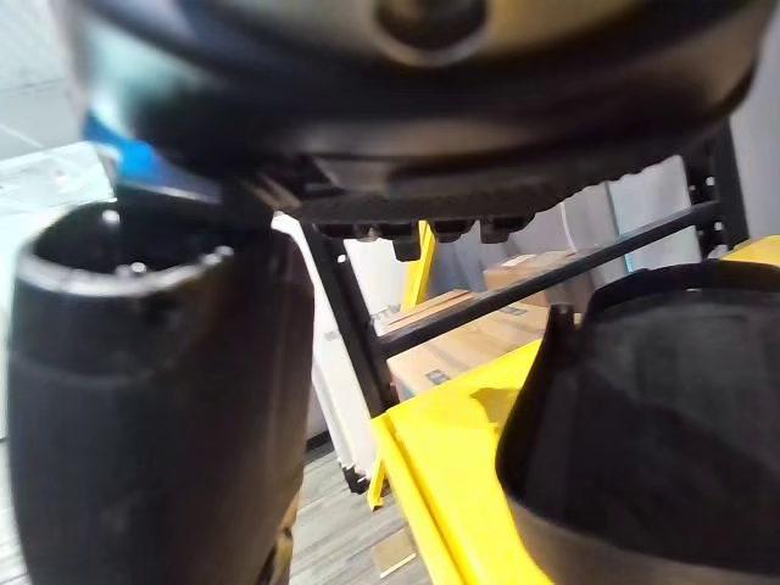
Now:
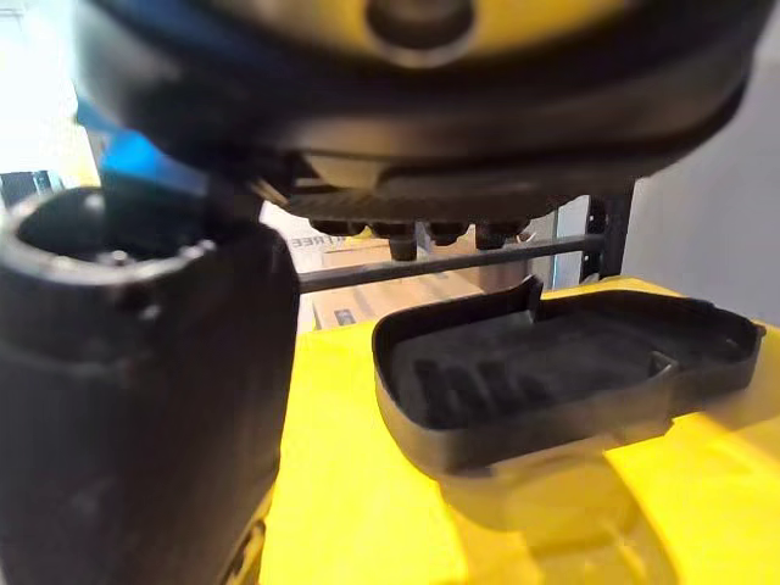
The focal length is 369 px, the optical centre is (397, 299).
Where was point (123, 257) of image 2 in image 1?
moved
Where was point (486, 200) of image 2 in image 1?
on the gripper
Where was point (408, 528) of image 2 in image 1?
out of view
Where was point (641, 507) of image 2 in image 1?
out of view
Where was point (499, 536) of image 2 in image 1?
out of view
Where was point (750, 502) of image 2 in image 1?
out of view
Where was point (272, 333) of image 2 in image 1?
on the gripper
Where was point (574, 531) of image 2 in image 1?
out of view
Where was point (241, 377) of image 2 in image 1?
on the gripper
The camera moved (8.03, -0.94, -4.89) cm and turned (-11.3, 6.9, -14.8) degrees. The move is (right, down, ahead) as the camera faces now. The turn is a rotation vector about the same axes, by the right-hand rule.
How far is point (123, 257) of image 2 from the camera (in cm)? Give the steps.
In image 1: it moved, so can't triangulate
Depth by eye ≈ 5.2 cm
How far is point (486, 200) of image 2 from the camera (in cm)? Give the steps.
In image 1: it moves with the camera, so can't triangulate
Depth by eye ≈ 6.8 cm
